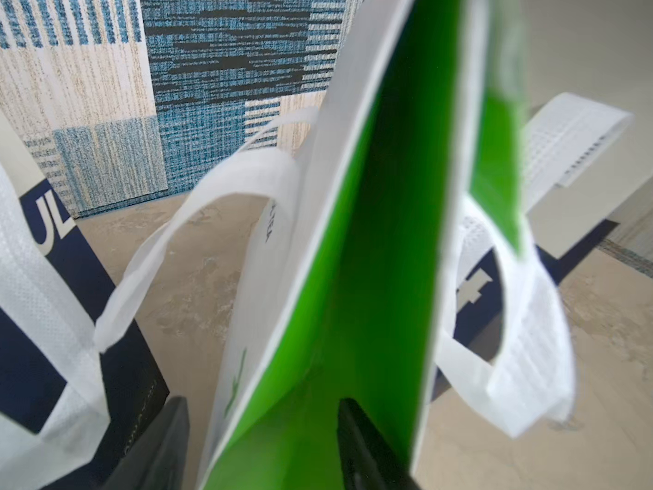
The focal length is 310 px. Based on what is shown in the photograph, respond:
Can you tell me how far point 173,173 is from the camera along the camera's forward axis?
451 mm

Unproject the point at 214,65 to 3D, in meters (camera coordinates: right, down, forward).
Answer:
(-0.158, -0.237, 0.410)

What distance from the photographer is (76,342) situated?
10.3cm

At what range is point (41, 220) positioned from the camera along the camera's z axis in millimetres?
110

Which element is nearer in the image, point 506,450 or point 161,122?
point 506,450

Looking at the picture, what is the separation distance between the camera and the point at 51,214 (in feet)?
0.38

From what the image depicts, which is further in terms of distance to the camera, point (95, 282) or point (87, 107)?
point (87, 107)

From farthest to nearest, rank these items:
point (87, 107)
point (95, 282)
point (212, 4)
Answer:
1. point (212, 4)
2. point (87, 107)
3. point (95, 282)

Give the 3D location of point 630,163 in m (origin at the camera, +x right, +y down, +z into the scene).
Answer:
(0.121, -0.031, 0.153)

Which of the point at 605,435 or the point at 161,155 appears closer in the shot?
the point at 605,435

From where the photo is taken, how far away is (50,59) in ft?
0.93

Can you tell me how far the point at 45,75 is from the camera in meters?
0.29

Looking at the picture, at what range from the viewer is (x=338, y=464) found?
9.7cm

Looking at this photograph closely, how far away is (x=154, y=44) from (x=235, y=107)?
0.464ft

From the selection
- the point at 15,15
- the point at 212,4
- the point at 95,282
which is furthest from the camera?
the point at 212,4

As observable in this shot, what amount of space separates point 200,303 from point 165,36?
0.31 meters

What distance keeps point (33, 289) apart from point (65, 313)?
1.4 cm

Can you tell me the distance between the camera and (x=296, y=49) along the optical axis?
487 mm

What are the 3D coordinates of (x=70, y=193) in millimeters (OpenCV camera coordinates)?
(-343, -64, 359)

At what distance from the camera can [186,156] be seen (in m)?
0.45

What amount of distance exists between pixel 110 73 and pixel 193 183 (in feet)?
0.62

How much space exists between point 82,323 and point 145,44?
0.37 meters

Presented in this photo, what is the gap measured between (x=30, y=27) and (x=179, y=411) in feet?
1.32
